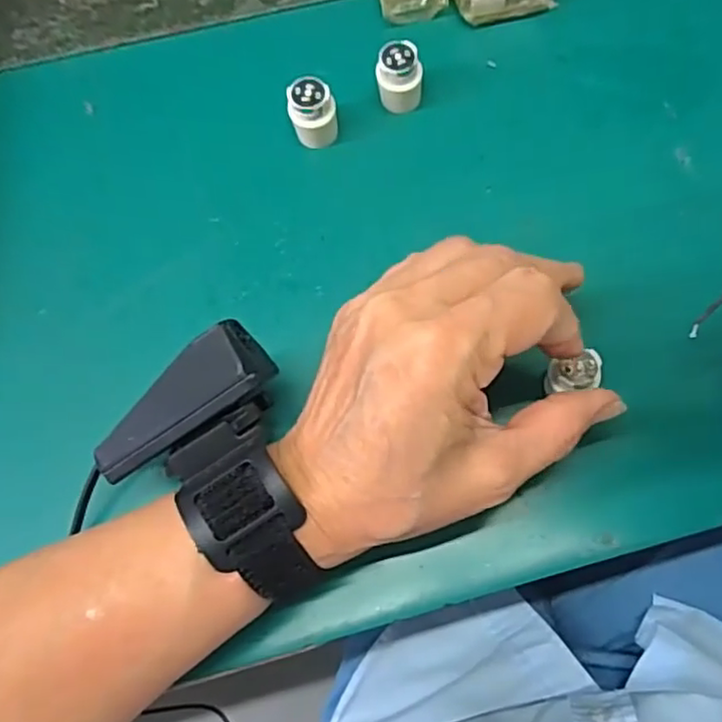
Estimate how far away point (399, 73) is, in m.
0.301
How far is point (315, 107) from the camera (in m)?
0.295
